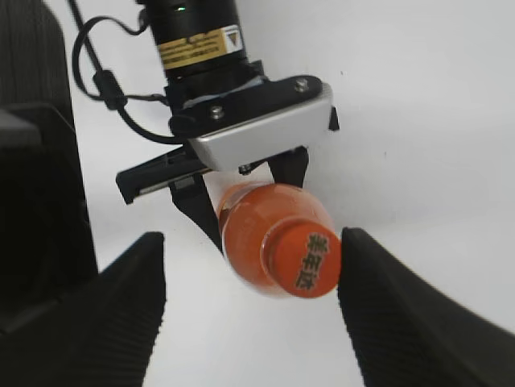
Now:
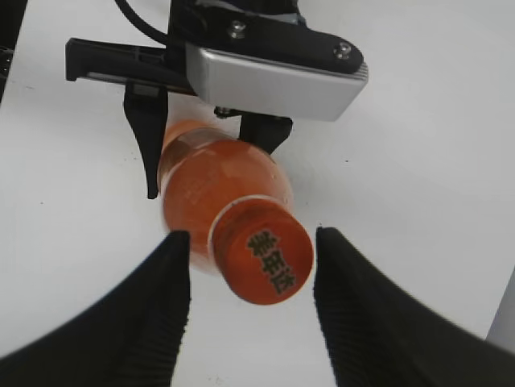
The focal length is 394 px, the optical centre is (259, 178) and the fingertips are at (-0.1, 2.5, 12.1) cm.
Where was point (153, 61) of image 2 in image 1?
[179, 159]
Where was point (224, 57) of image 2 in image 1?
[216, 135]
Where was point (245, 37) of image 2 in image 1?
[225, 113]
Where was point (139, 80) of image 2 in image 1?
[176, 178]
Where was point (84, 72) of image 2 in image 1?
[136, 192]
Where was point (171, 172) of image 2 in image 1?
[223, 232]
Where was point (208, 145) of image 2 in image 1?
[241, 200]
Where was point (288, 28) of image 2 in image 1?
[256, 89]
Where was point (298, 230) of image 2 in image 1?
[324, 233]
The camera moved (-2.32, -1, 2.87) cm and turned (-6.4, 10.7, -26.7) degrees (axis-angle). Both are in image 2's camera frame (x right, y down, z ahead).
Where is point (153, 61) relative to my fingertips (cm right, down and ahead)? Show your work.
In image 1: (179, 159)
Lens distortion: small
Corrected for the turn = (179, 159) rotated by (6.4, -10.7, 26.7) degrees = (128, 59)
Parallax in x = 128 - 153 = -25 px
Pixels from centre = 128 - 259 = -131 px
Depth = (focal length * move right - pixels from centre * move ahead) / parallax = (394 * (-2.32) - (-131) * 2.87) / (-25) = (-914.08 - (-375.97)) / (-25) = -538.11 / (-25) = 21.5 cm
Right of the camera = (x - centre x) * depth / focal length = (153 - 259) * 21.5 / 394 = -5.8 cm
Down from the camera = (y - centre y) * depth / focal length = (61 - 178) * 21.5 / 394 = -6.4 cm
From the fingertips = (right, down, depth) - fingertips = (-5.8, -6.4, 21.5) - (-0.1, 2.5, 12.1) = (-5.7, -8.9, 9.4) cm
Would the fingertips close on that exact spot? no
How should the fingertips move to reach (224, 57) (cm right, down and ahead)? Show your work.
In image 1: (216, 135)
Lens distortion: small
Corrected for the turn = (216, 135) rotated by (6.4, -10.7, 26.7) degrees = (176, 56)
Parallax in x = 176 - 224 = -48 px
Pixels from centre = 176 - 259 = -83 px
Depth = (focal length * move right - pixels from centre * move ahead) / parallax = (394 * (-2.32) - (-83) * 2.87) / (-48) = (-914.08 - (-238.21)) / (-48) = -675.87 / (-48) = 14.1 cm
Right of the camera = (x - centre x) * depth / focal length = (224 - 259) * 14.1 / 394 = -1.3 cm
Down from the camera = (y - centre y) * depth / focal length = (57 - 178) * 14.1 / 394 = -4.3 cm
From the fingertips = (right, down, depth) - fingertips = (-1.3, -4.3, 14.1) - (-0.1, 2.5, 12.1) = (-1.2, -6.8, 2.0) cm
Would the fingertips close on that exact spot? no
